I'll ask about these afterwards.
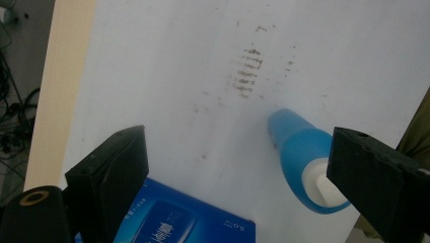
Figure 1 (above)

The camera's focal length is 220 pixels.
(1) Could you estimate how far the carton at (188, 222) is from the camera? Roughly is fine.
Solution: 31 cm.
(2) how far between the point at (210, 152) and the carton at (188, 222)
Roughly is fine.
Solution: 11 cm.
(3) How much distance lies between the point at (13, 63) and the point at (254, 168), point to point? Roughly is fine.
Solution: 141 cm.
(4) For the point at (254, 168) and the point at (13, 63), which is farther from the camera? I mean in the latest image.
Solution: The point at (13, 63).
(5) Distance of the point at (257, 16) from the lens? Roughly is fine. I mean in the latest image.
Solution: 32 cm.
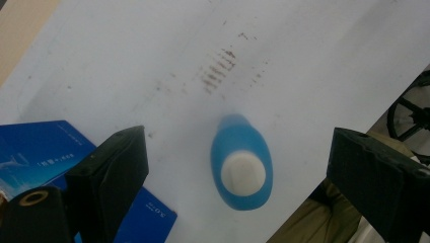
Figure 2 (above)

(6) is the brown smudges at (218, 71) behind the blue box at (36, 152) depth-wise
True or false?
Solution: True.
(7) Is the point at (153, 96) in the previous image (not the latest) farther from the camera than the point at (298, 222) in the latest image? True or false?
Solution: False.
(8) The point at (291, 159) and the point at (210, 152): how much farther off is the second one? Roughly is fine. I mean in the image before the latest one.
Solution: 18 cm.
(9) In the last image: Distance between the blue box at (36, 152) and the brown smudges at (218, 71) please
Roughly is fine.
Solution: 26 cm.
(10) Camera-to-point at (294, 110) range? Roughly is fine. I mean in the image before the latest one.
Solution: 33 cm.
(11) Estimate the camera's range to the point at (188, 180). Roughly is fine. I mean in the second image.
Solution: 36 cm.
